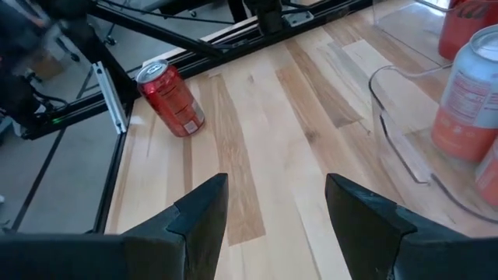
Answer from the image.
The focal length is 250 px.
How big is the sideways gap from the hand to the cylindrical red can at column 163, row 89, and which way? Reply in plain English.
Probably 140 mm left.

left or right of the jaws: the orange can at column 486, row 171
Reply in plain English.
The answer is right.

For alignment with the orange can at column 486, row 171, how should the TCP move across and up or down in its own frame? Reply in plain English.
Move the gripper 199 mm right and 48 mm down.

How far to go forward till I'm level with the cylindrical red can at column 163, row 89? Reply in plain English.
Something like 274 mm.

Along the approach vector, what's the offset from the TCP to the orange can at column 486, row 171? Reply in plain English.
106 mm in the pointing direction.

